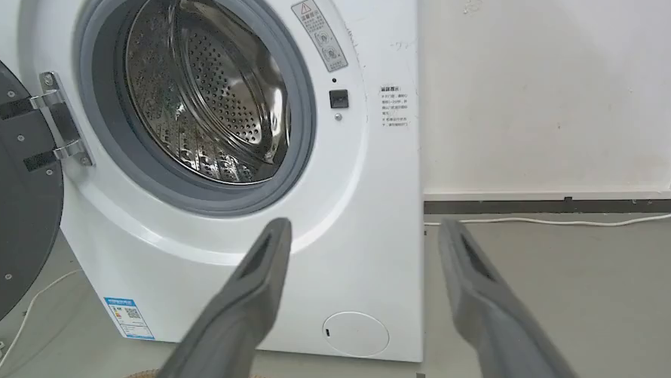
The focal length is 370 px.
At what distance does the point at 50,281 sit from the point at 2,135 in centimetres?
75.1

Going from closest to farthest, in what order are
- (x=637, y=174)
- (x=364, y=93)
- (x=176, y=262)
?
(x=364, y=93)
(x=176, y=262)
(x=637, y=174)

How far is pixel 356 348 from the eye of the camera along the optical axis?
2.049ft

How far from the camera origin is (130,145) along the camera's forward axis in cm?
58.1

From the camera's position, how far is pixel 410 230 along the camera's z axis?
489 mm

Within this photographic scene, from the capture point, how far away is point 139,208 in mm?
601

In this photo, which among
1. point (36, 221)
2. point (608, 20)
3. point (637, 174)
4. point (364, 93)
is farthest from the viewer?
point (637, 174)

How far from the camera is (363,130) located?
1.500ft

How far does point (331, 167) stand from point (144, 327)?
1.712 feet

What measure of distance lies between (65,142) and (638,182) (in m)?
1.228

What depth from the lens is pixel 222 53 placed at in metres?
0.818

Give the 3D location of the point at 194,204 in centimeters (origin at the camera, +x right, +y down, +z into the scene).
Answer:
(-21.6, 2.3, 57.7)

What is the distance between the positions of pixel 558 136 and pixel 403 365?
675 mm

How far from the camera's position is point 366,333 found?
0.602 metres

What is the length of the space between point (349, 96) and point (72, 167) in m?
0.446

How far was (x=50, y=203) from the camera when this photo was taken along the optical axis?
0.534m

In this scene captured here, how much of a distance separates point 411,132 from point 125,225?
47.7 cm

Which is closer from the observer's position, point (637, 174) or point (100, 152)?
point (100, 152)

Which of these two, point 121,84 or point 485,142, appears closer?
point 121,84

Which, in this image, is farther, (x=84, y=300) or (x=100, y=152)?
(x=84, y=300)

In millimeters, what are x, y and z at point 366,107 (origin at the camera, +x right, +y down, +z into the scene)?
(35, -93, 429)

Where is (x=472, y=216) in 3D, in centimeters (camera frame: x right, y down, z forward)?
(39.3, 7.7, 104.1)

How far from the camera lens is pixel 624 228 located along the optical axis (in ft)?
2.940
